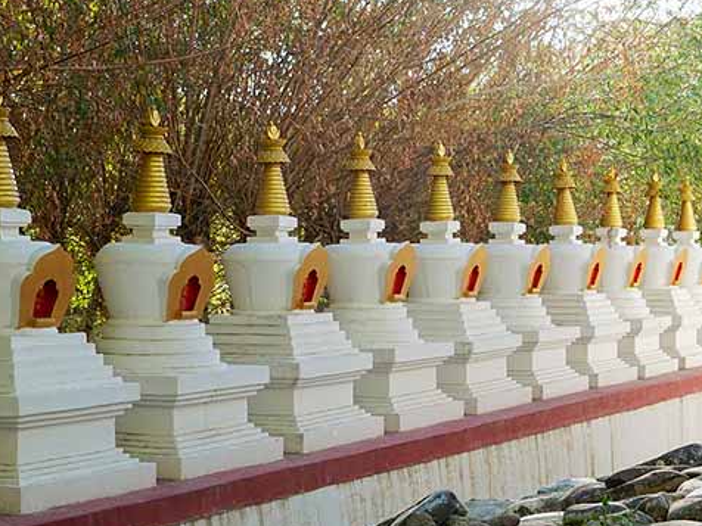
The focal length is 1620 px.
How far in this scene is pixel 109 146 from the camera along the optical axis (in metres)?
9.07

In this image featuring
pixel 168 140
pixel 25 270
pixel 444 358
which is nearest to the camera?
pixel 25 270

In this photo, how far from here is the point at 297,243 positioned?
23.2 ft

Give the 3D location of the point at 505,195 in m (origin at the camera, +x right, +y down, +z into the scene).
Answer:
(0.87, -0.39, 9.16)

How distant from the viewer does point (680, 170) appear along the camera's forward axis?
12.7 m

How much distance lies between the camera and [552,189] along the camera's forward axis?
12.1m

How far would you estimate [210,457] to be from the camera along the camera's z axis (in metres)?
6.14

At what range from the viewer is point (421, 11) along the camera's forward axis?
991 cm

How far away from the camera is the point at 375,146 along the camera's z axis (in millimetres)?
10475

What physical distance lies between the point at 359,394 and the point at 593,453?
6.40 ft

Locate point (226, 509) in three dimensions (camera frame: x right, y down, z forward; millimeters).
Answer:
(-458, 906, 5960)

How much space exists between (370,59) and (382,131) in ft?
2.40

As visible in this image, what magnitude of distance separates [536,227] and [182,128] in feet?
14.0

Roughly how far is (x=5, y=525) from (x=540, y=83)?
7221 mm

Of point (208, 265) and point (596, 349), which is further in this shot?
point (596, 349)

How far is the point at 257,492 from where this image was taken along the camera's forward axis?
6.10 m

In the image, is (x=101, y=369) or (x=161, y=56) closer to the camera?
(x=101, y=369)

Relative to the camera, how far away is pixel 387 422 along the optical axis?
742 cm

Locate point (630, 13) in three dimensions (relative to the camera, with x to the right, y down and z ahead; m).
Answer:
(2.06, -1.84, 11.86)

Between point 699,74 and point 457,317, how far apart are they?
4594mm

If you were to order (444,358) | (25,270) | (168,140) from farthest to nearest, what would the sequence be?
(168,140)
(444,358)
(25,270)

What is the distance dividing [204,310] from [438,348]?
1537 mm

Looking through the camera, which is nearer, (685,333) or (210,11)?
(210,11)
